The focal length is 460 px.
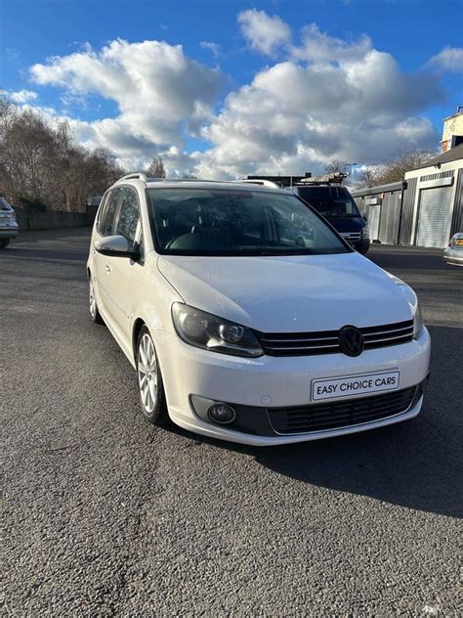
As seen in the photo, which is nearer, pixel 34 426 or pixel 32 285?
pixel 34 426

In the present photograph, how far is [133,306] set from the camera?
3.48 m

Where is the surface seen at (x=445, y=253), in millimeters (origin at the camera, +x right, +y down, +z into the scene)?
(4894, -1260, 10391)

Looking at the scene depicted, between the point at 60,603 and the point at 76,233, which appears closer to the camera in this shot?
the point at 60,603

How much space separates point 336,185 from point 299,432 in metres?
11.8

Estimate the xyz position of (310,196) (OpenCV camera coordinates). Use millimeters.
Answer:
(2233, -3204, 12930)

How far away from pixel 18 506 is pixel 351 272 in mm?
2532

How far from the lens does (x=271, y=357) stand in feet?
8.24

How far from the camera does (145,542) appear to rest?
2.15 metres

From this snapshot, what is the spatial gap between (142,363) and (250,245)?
1.29 m

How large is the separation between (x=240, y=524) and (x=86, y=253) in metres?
15.4

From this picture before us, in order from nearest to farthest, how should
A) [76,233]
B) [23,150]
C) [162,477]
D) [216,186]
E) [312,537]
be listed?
[312,537]
[162,477]
[216,186]
[76,233]
[23,150]

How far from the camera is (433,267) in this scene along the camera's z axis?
13.2 meters

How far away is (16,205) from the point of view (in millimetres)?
31047

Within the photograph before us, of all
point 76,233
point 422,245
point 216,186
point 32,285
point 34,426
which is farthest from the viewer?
point 76,233

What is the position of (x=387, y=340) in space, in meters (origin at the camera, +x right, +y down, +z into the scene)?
(0.95, 0.19, 2.77)

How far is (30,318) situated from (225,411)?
4.97 meters

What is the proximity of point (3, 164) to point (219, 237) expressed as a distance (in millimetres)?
45697

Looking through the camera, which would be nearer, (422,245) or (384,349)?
(384,349)

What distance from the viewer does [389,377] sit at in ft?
8.91

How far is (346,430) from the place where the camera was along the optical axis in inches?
105

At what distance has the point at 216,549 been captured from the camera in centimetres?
211

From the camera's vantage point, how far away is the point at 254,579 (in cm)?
195
